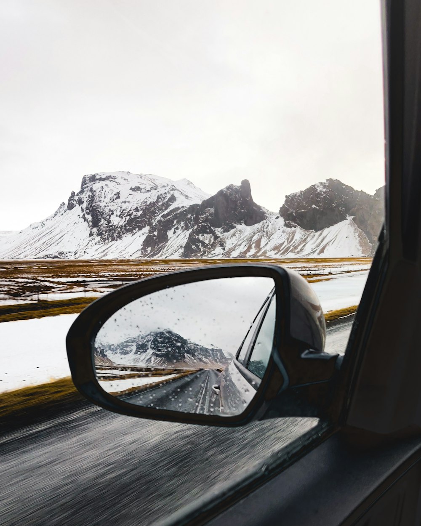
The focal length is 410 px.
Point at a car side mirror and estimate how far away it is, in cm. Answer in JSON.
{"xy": [205, 346], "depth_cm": 38.3}
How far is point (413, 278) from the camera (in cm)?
31.6
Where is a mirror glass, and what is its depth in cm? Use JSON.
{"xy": [189, 346], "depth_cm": 38.2}
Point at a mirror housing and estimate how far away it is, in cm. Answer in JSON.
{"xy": [281, 375], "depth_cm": 31.0}
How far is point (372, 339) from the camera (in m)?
0.325
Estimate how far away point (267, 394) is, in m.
0.312
